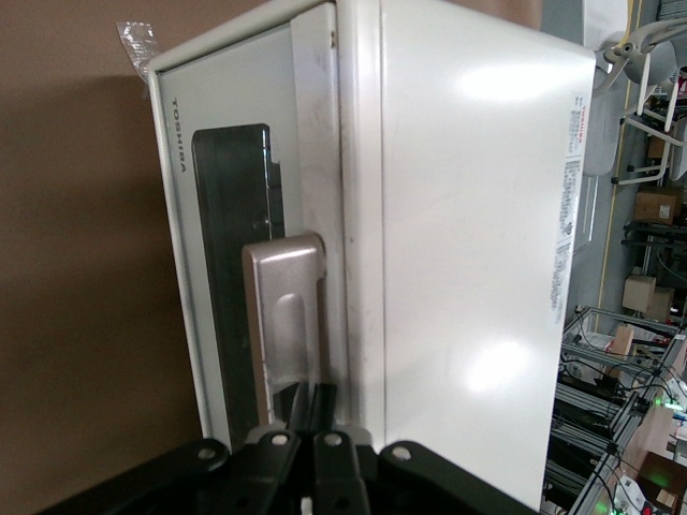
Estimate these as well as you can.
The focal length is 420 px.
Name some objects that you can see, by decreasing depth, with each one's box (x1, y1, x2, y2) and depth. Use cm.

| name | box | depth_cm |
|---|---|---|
| clear plastic bag | [116, 21, 160, 84] | 26.5 |
| white Toshiba microwave | [149, 0, 595, 509] | 15.1 |

